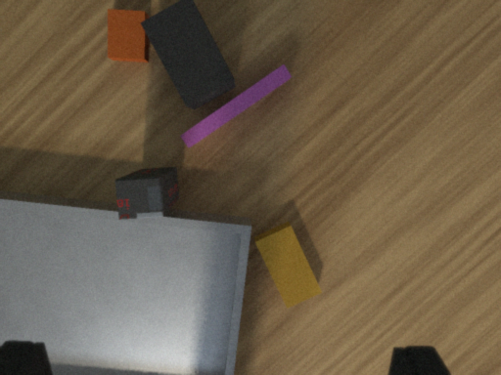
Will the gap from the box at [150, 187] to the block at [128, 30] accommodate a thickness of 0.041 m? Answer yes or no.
yes
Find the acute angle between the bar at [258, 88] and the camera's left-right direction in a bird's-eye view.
approx. 34°
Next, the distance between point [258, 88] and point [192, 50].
approx. 0.063 m
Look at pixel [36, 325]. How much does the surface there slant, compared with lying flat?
approx. 0°
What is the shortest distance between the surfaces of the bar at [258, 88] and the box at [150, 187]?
approx. 0.021 m
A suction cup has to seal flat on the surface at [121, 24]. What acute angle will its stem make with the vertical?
approx. 0°
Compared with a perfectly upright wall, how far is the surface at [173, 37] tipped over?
approx. 90°
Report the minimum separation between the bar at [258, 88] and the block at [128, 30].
approx. 0.063 m
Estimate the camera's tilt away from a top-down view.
approx. 8°
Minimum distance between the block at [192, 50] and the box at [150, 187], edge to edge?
approx. 0.050 m
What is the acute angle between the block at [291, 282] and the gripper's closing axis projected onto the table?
approx. 64°
